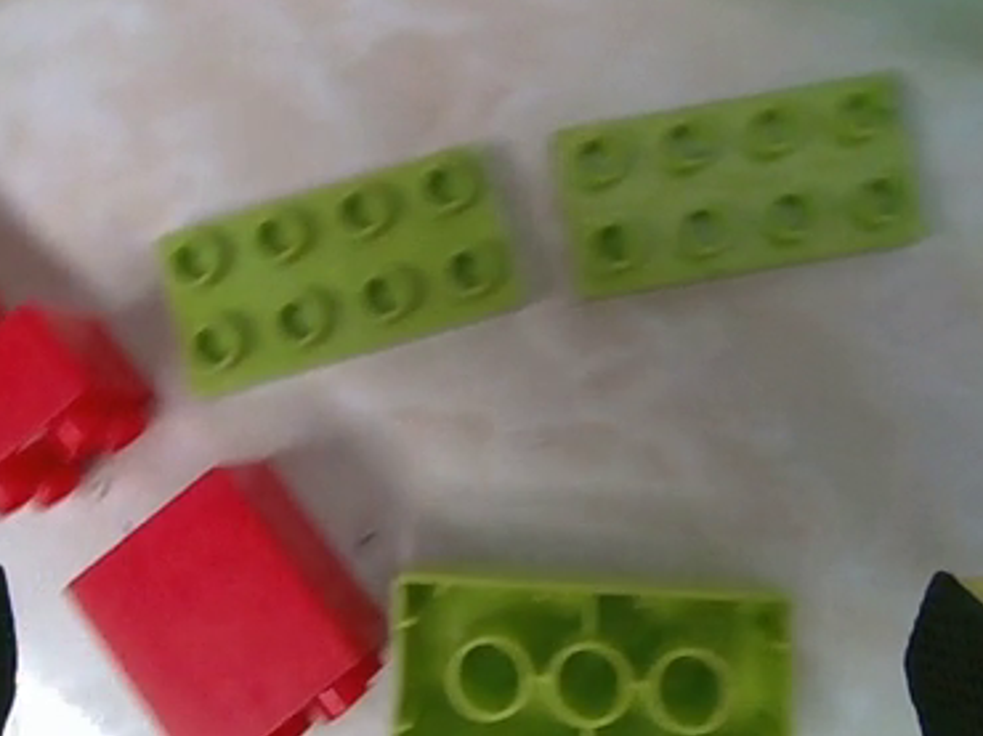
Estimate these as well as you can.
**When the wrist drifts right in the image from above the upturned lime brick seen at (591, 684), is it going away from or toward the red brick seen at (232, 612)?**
away from

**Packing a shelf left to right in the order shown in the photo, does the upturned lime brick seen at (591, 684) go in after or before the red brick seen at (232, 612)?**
after

